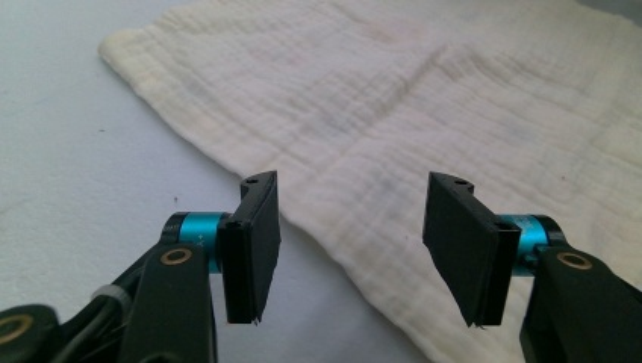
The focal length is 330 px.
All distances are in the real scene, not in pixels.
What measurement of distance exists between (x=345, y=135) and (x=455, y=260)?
0.10 m

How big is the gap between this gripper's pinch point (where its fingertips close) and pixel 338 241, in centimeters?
3.0

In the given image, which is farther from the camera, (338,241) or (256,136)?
(256,136)

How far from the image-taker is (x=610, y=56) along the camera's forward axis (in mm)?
224

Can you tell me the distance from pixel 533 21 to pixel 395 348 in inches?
10.09

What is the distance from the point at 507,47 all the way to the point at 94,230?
0.862 feet

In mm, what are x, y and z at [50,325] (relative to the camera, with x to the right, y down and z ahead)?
(-43, 23, 52)

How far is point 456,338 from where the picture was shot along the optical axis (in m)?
0.12

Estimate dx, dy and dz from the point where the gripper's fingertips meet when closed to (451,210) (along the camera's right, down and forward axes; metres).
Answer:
(0.025, 0.000, -0.027)

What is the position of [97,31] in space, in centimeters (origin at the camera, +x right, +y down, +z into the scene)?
(-14.3, -9.6, 20.8)

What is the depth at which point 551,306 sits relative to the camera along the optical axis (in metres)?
0.06

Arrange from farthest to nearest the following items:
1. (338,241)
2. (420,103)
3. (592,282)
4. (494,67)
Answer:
(494,67) > (420,103) > (338,241) > (592,282)

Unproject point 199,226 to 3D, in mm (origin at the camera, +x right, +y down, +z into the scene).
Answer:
(-29, 11, 78)

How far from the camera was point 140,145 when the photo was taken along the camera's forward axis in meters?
0.16

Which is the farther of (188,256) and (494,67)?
(494,67)

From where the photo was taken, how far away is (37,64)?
0.19 meters

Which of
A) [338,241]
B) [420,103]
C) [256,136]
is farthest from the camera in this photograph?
[420,103]

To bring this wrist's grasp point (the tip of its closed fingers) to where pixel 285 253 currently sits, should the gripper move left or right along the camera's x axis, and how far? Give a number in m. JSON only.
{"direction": "left", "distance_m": 0.024}

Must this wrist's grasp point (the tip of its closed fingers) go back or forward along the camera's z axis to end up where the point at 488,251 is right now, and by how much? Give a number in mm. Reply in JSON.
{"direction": "back", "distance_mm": 44}

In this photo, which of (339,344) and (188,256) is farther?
(339,344)

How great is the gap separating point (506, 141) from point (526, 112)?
0.03 meters

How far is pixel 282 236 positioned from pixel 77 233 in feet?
0.27

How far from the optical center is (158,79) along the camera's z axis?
18.6cm

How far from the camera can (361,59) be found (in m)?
0.21

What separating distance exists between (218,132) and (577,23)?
0.27 m

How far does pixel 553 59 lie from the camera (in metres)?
0.22

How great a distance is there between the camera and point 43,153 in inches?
6.04
